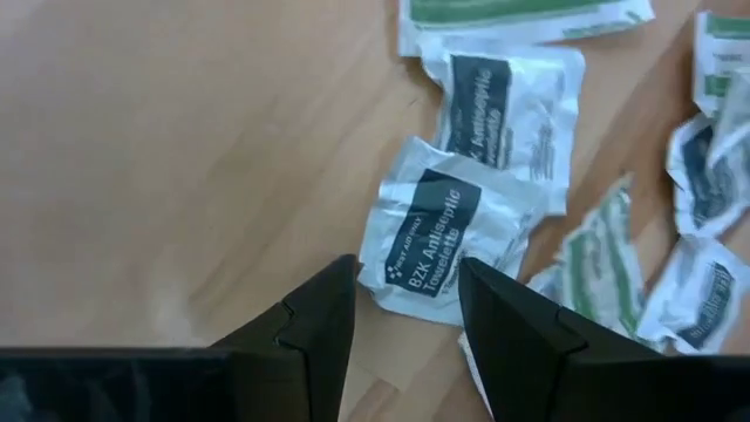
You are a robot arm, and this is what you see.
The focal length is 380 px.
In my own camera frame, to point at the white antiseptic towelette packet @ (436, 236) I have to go up.
